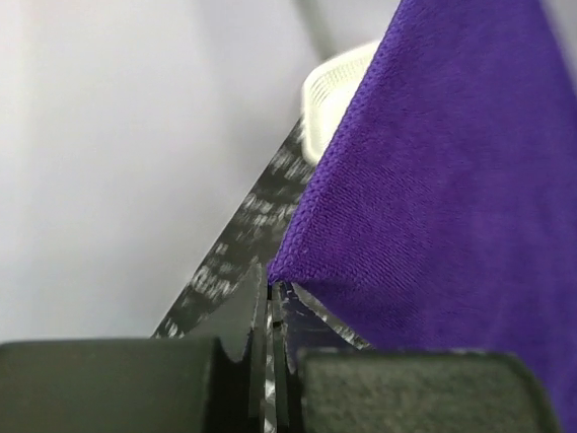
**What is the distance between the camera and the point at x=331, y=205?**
roughly 15.0 cm

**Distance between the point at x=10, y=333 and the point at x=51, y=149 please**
roughly 30.5 cm

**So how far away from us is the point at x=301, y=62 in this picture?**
roughly 102.9 cm

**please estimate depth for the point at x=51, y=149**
roughly 60.5 cm

